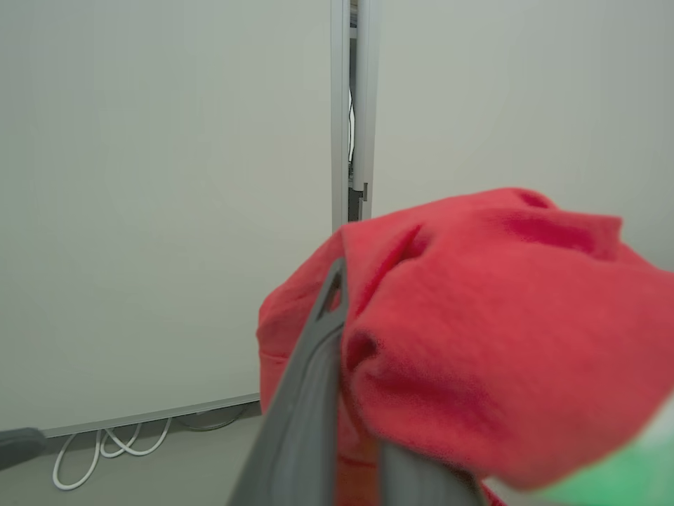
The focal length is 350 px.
The camera depth at the spot at (x=172, y=180) is 544 mm.
From the spot at (x=90, y=186) to the spot at (x=510, y=60) it is 727 mm.
From the lens, the spot at (x=248, y=124) is about 542 mm away.
